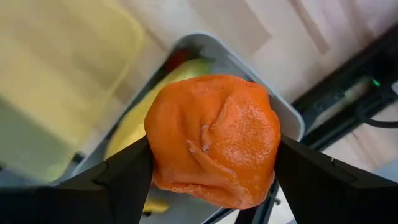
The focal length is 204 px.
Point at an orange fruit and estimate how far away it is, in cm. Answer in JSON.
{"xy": [211, 137], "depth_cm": 8.6}
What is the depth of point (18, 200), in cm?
3.5
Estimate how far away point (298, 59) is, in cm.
23.1
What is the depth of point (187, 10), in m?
0.208
